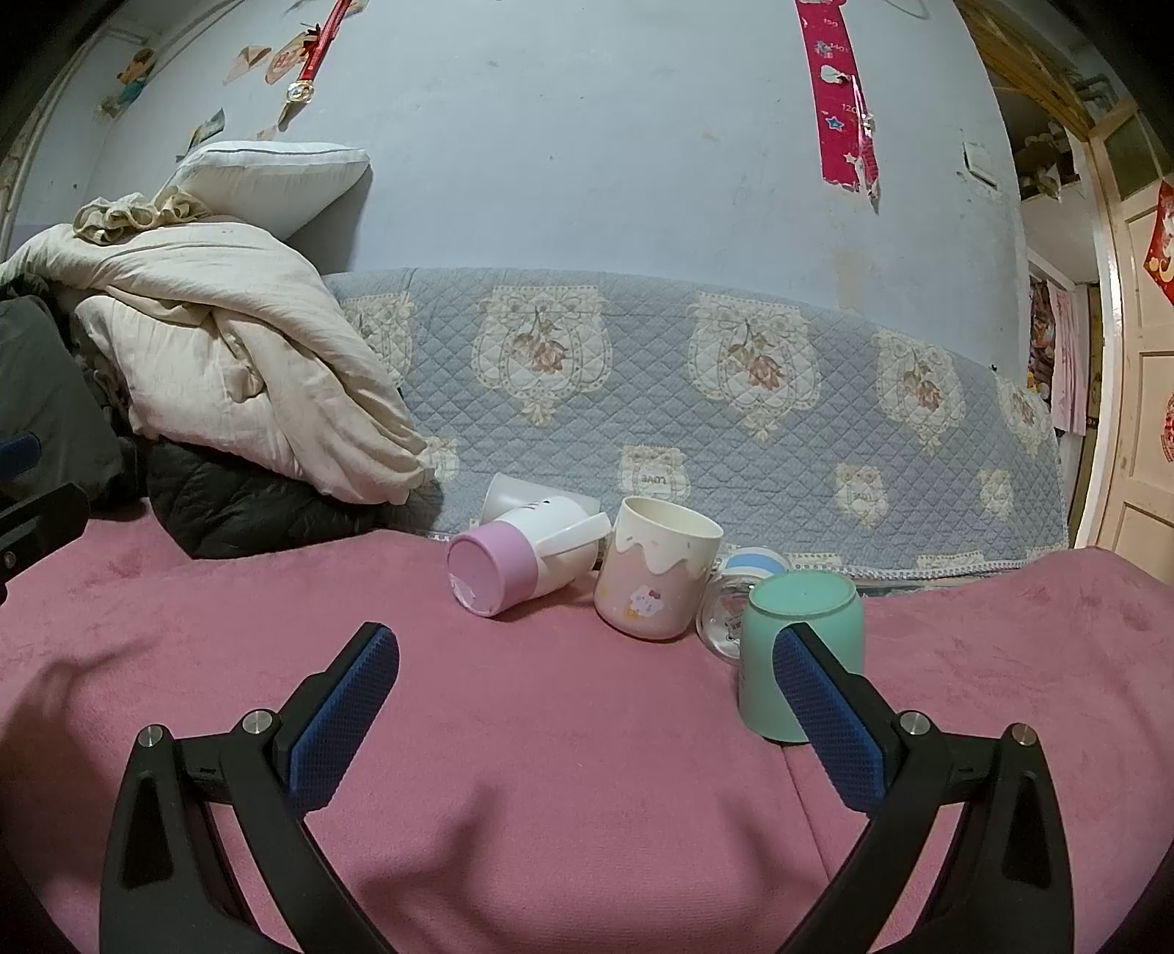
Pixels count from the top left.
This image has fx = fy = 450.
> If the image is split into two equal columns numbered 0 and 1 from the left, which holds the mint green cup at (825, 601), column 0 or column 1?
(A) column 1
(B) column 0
A
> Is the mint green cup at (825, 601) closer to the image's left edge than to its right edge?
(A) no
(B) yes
A
